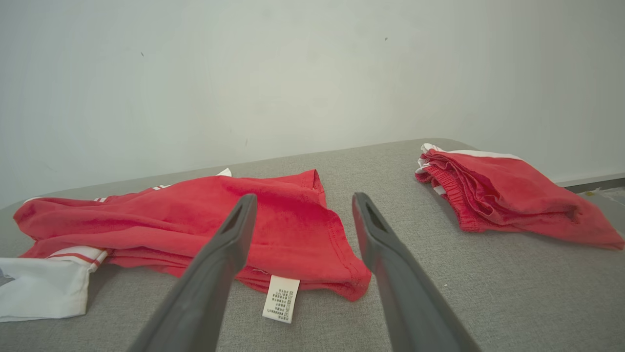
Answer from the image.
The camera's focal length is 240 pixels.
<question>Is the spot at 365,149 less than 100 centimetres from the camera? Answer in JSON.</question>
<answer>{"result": true}</answer>
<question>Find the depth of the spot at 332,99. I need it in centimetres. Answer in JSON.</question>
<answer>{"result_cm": 61.0}</answer>
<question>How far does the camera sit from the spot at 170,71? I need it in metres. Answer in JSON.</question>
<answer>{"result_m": 0.560}</answer>
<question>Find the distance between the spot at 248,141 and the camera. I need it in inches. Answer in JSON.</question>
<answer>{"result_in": 25.6}</answer>
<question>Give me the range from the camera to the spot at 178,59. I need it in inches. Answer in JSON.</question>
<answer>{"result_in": 21.7}</answer>
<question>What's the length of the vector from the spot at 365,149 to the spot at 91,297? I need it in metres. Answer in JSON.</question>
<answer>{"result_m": 0.464}</answer>
